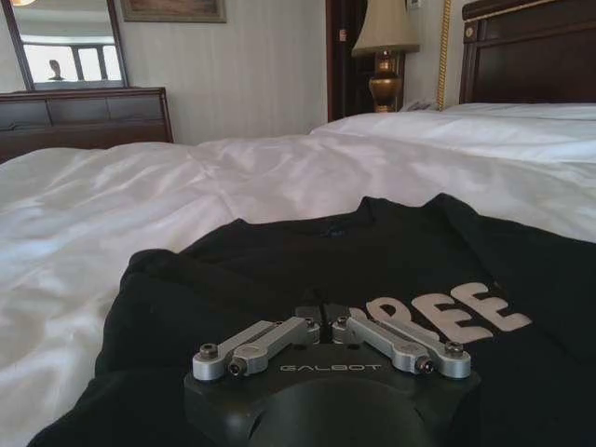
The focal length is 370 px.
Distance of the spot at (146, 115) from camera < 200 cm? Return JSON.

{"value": false}

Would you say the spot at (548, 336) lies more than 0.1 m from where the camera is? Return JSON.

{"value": true}

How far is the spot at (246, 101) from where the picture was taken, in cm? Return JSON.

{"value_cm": 338.9}

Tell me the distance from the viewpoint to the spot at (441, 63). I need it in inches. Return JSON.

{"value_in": 88.6}

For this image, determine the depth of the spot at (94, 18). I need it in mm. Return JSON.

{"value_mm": 2719}

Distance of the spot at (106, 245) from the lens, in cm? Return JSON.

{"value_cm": 43.0}

